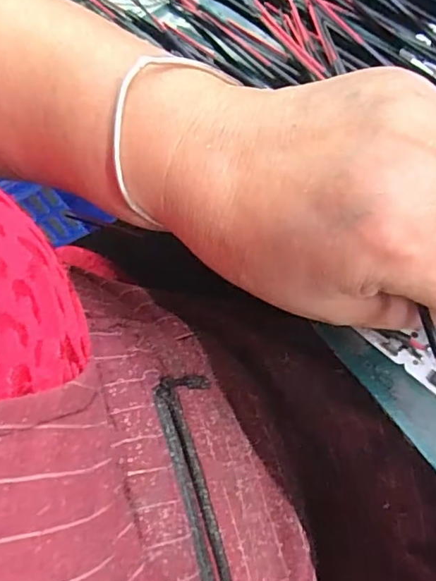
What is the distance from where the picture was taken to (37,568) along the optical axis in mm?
128

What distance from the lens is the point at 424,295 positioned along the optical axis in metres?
0.145

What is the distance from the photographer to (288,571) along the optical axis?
242 millimetres

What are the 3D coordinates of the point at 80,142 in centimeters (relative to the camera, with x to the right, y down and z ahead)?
(-4.8, -5.3, 18.9)

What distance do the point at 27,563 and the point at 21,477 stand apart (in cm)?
1.8

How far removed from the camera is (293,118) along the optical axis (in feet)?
0.534

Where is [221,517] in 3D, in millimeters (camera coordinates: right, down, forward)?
(3, 93, 218)

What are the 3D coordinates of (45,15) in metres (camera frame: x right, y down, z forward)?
(-0.067, -0.110, 0.209)

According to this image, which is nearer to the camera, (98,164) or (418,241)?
(418,241)

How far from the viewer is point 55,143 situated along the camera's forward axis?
195mm

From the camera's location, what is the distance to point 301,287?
0.159m

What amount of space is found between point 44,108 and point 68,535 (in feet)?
0.463

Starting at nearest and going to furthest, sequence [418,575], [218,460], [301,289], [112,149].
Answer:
[301,289]
[112,149]
[218,460]
[418,575]

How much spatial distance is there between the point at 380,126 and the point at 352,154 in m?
0.011

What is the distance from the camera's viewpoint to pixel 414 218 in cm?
13.1

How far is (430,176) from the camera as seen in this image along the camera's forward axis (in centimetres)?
13.2

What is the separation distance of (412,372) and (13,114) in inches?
7.10

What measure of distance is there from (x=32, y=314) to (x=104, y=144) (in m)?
0.065

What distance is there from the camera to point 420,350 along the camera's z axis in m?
0.193

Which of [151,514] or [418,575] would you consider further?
[418,575]

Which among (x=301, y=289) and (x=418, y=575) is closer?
(x=301, y=289)

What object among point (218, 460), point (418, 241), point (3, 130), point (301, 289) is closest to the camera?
point (418, 241)

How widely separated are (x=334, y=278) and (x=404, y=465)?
18.2 cm
